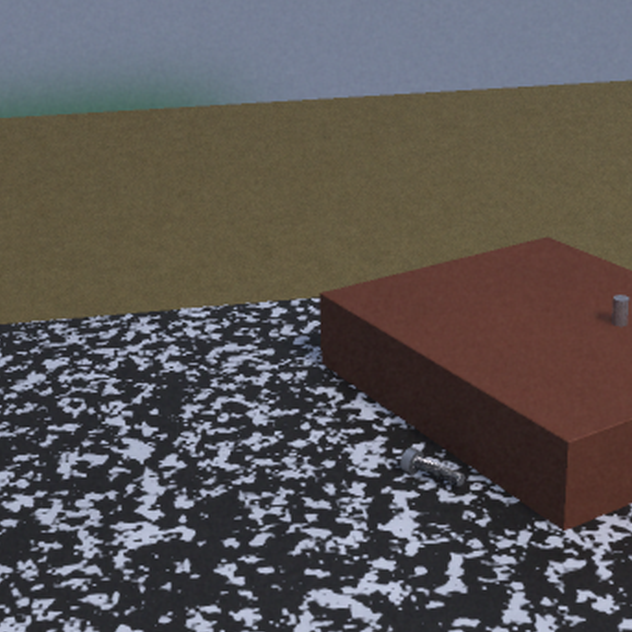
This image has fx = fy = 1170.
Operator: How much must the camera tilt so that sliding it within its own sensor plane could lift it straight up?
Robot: roughly 23°
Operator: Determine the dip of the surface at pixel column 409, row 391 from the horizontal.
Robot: roughly 90°
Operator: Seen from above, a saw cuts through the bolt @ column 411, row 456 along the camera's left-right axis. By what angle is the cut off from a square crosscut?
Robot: roughly 48°
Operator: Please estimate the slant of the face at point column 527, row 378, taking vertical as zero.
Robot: roughly 90°
